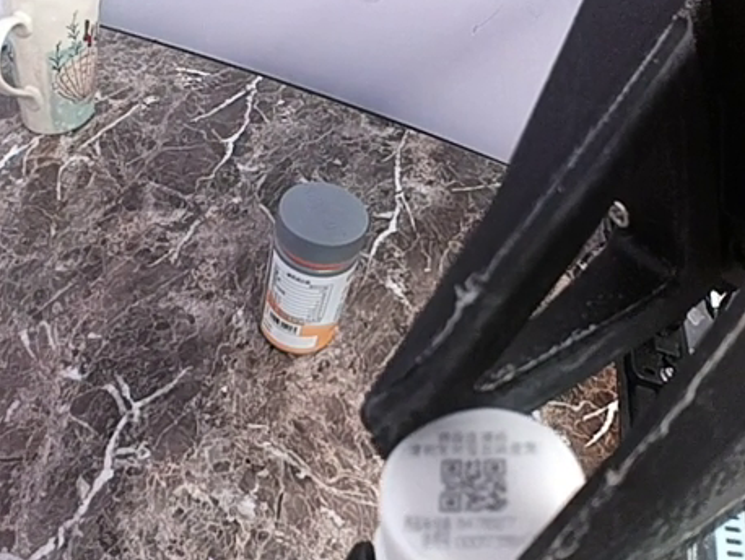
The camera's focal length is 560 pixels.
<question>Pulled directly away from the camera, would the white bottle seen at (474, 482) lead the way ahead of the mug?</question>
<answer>no</answer>
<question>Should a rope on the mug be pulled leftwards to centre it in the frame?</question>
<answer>no</answer>
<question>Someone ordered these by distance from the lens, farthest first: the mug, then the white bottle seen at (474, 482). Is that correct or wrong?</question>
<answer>correct</answer>
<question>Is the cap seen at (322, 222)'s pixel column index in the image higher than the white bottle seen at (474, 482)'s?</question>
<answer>no</answer>
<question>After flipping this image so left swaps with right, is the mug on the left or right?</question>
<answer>right</answer>
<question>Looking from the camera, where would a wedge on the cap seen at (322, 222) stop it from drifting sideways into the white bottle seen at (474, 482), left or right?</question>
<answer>right</answer>
